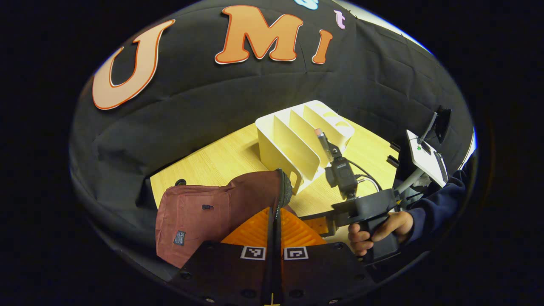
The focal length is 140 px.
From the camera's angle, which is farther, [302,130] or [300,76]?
[300,76]

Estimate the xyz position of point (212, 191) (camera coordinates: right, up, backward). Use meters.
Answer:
(-0.158, -0.110, -0.334)

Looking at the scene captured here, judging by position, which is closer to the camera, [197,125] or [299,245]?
[299,245]

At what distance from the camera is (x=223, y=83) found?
14.63 inches

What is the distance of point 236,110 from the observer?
0.52 m

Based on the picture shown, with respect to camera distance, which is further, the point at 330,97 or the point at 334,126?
the point at 330,97

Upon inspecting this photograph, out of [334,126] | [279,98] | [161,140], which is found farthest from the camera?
[279,98]

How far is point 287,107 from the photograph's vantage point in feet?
2.39

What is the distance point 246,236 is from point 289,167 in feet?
0.97

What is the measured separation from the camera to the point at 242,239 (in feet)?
0.26

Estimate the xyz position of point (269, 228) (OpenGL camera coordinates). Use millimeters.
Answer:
(-1, -68, -97)

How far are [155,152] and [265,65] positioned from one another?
1.848 ft

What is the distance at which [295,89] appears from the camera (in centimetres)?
63.8

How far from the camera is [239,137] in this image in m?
0.62

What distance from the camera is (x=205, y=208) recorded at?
29.2cm

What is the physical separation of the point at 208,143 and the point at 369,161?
2.490ft

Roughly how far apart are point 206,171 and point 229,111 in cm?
28.3

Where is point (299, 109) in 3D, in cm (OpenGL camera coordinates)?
(11.8, 21.2, -52.2)

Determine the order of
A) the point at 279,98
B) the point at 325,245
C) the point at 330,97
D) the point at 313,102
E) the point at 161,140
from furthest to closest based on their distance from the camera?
1. the point at 330,97
2. the point at 279,98
3. the point at 313,102
4. the point at 161,140
5. the point at 325,245

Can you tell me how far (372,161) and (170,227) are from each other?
2.699 ft

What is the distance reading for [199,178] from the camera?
45.9 cm

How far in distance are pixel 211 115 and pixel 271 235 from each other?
1.607 feet

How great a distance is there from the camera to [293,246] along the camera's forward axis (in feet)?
0.23
